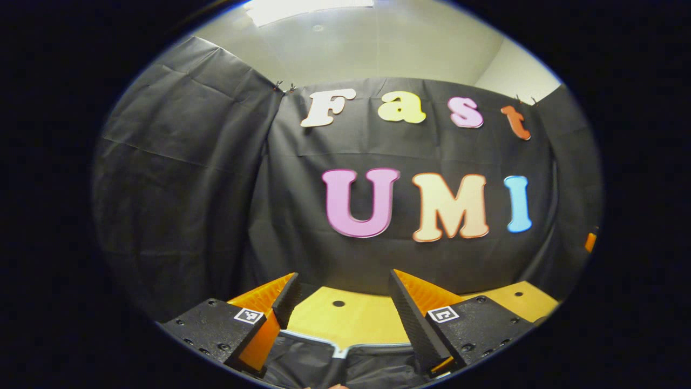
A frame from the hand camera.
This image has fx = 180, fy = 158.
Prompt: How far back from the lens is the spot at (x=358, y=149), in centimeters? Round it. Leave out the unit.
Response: 70

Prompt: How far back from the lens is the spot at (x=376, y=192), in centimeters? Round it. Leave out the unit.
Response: 63

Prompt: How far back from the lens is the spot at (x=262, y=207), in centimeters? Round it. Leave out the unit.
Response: 78

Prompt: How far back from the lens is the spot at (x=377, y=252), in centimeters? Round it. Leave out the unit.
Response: 63

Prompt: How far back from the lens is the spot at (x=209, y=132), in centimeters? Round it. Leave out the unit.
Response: 50

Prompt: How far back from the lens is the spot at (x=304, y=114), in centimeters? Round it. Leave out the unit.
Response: 82

